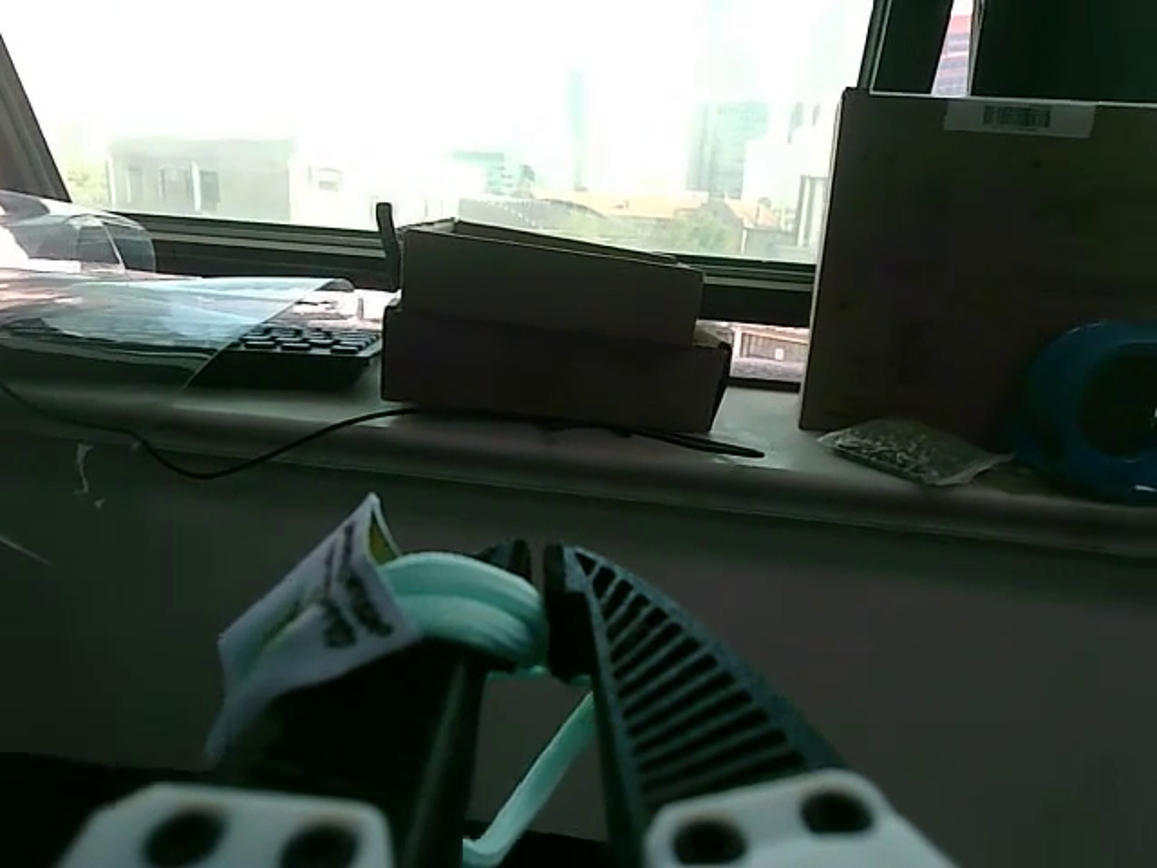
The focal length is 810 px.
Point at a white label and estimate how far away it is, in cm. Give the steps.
Location: (966, 116)
Opposite edges: (946, 114), (1092, 120)
Span in the image = sqrt((1092 - 946)**2 + (120 - 114)**2) = 146 px
Physical span ~ 7.5 cm
Distance = focal length * physical span / span in the image = 810 * 7.5 / 146 = 41.6 cm
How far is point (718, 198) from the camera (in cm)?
83.8
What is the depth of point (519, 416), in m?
0.45
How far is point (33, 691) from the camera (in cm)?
52.5
